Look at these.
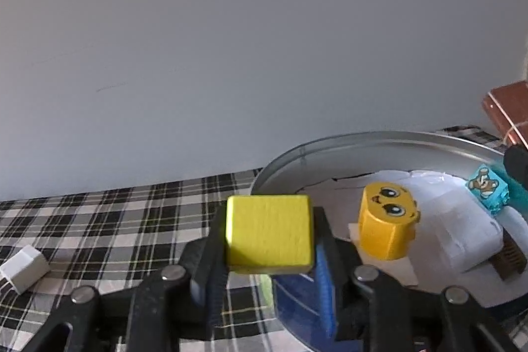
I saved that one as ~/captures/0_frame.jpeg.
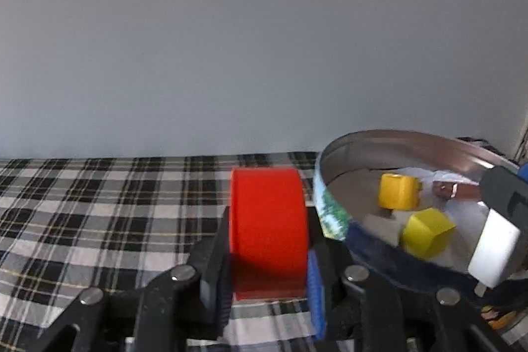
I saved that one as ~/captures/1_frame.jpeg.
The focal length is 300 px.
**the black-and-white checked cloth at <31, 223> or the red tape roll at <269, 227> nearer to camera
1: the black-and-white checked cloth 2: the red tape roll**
2

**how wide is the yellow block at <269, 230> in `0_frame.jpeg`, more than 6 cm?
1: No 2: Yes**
1

